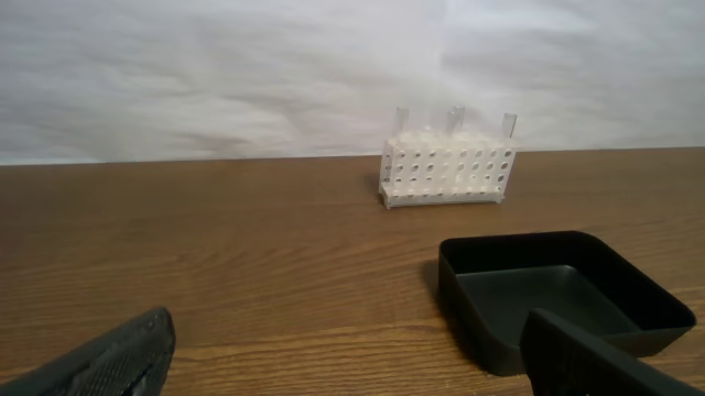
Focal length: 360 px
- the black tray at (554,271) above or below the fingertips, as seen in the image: above
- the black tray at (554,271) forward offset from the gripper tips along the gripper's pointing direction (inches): 9.9
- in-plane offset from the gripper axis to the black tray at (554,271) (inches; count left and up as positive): (-8.9, -6.8)
